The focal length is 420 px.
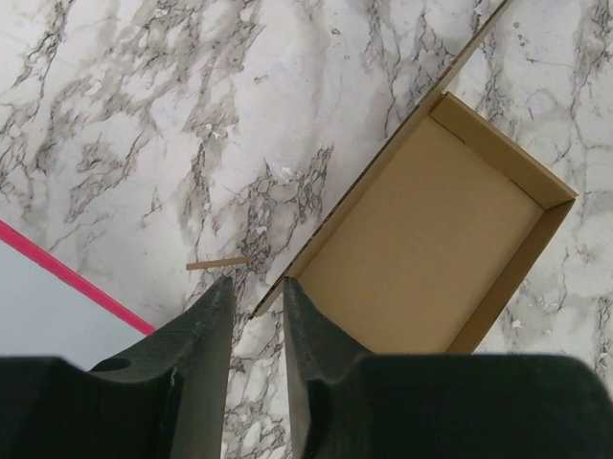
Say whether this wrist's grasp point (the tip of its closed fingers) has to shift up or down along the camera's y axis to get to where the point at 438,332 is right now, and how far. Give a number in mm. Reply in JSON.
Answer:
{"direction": "down", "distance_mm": 61}

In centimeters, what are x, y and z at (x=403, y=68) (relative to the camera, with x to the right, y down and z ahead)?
(8.4, -14.0, 36.7)

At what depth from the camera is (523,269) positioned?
13.16 inches

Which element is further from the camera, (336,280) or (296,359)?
(336,280)

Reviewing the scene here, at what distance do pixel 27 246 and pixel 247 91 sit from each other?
22.1 cm

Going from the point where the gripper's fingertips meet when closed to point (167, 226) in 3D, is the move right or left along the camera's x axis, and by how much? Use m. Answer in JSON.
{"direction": "left", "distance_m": 0.093}

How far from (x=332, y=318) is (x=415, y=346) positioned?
6.9 cm

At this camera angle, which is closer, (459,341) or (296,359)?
(296,359)

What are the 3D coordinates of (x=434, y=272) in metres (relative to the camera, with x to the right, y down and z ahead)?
(0.103, 0.035, 0.343)

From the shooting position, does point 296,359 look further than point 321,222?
No

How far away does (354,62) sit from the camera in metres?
0.362

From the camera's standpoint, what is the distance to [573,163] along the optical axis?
14.81 inches

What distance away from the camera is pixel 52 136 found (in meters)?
0.319

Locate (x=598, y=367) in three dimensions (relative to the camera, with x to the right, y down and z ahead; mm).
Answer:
(239, 114, 353)

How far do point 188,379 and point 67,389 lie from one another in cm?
3.3

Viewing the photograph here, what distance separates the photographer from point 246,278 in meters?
0.324

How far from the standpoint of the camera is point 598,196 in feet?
1.230

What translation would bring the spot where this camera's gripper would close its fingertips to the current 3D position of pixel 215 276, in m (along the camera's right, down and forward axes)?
(-0.054, 0.017, 0.173)

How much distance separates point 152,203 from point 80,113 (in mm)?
96

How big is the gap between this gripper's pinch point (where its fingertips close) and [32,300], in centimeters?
12.5

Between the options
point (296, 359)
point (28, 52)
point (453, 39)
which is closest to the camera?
point (296, 359)

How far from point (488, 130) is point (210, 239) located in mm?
237

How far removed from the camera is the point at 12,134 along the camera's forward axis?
12.42 inches

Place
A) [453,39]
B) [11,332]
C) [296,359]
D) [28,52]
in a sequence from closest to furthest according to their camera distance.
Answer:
[296,359]
[11,332]
[28,52]
[453,39]

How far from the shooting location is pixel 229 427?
307mm

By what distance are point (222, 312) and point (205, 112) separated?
0.266 metres

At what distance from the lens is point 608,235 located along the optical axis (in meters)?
0.371
